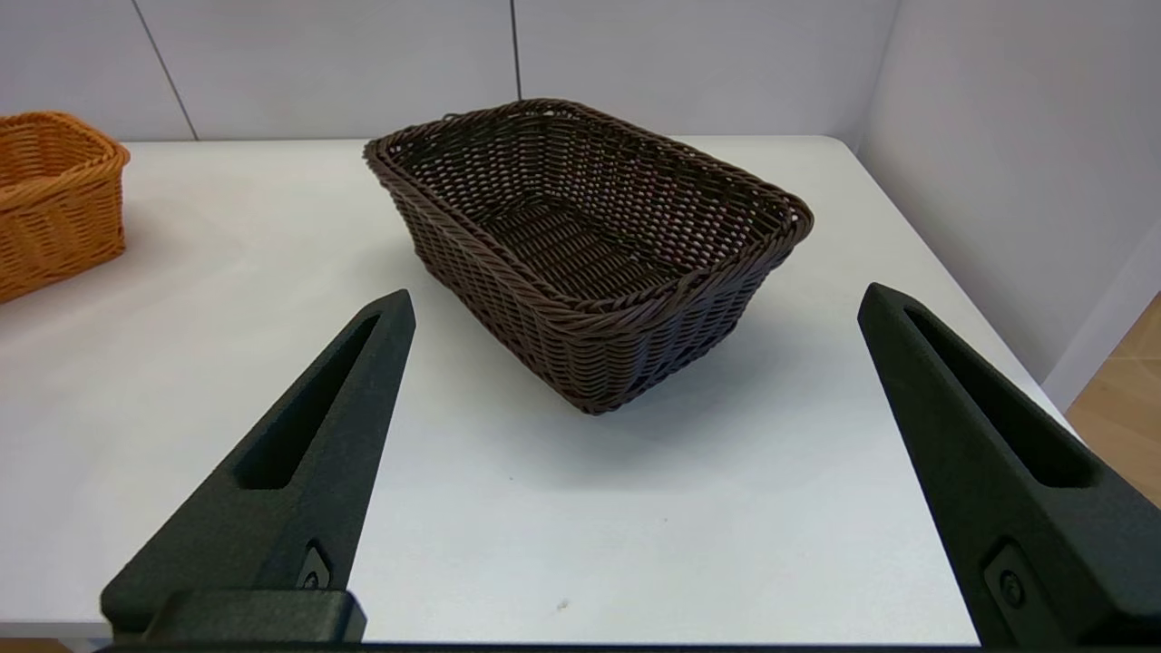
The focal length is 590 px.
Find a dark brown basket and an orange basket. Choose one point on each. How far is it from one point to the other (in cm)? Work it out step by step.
Dark brown basket: pixel (602, 238), depth: about 50.4 cm
Orange basket: pixel (78, 241), depth: about 48.9 cm
Difference in the image plane: about 44.1 cm
Depth difference = 50.4 - 48.9 = 1.5 cm
Distance = sqrt(difference in the image plane^2 + depth difference^2) = sqrt(44.1^2 + 1.5^2) = 44.1 cm
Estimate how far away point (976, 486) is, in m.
0.085
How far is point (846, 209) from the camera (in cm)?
56.7
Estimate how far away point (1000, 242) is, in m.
0.443
